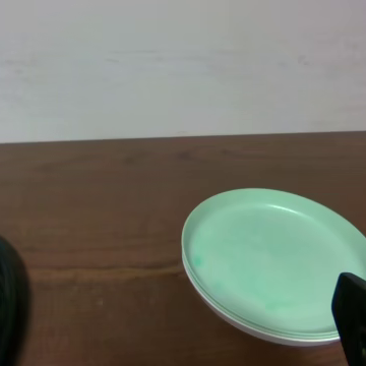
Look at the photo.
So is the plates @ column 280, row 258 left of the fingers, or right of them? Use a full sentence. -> To grasp the plates @ column 280, row 258, the jaws have to slide right.
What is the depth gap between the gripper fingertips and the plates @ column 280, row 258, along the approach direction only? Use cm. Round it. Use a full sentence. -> Counting only the direction the gripper points, the plates @ column 280, row 258 is ahead of the jaw tips by 20 centimetres.
